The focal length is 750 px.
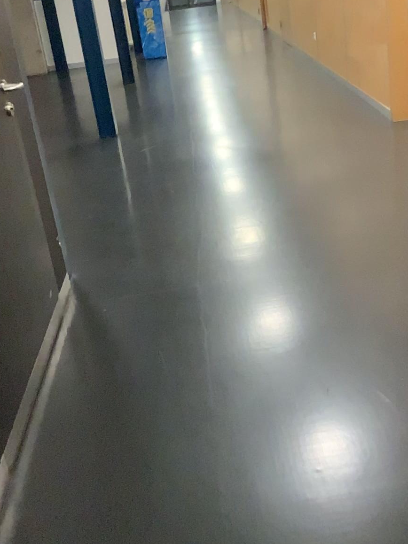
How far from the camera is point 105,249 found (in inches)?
156

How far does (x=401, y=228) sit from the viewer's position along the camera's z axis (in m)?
3.72

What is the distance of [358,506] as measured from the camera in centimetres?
197

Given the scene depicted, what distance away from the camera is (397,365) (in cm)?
257

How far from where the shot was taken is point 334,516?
195cm

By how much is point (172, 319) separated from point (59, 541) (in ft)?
4.04

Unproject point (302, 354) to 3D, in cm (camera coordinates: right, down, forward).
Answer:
(36, 30, 272)

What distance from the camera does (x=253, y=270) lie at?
347cm

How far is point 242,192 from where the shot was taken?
4.53m

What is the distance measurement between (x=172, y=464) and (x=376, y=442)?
0.60 meters

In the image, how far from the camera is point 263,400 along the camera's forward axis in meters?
2.49

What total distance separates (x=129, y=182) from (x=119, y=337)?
2097mm

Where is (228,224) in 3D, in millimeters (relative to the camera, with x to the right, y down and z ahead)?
(134, -258, 4062)

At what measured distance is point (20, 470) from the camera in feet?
7.59

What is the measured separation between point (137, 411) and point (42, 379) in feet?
1.47

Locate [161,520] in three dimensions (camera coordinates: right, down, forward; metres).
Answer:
(-0.11, 0.66, 2.03)
